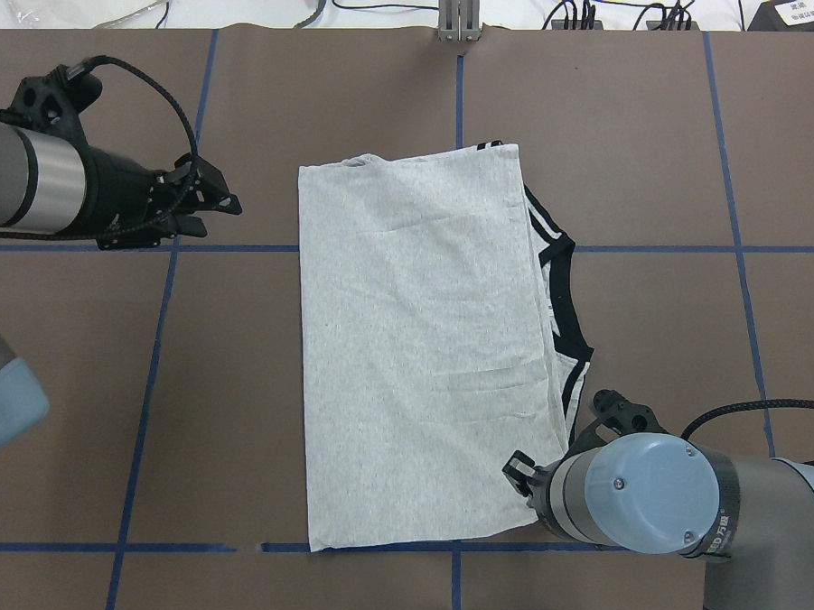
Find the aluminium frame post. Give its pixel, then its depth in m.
(457, 20), 0.993 m
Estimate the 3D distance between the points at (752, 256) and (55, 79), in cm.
83.4
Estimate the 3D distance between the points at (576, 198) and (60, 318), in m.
0.74
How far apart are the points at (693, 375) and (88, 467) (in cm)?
78.0
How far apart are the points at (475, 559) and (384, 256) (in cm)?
41.6
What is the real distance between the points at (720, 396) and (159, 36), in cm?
102.8
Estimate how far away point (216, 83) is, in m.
0.99
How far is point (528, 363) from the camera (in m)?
0.82
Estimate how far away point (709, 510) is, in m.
0.40
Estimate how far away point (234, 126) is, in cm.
96.2
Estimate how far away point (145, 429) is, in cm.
80.0
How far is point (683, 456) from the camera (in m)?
0.41
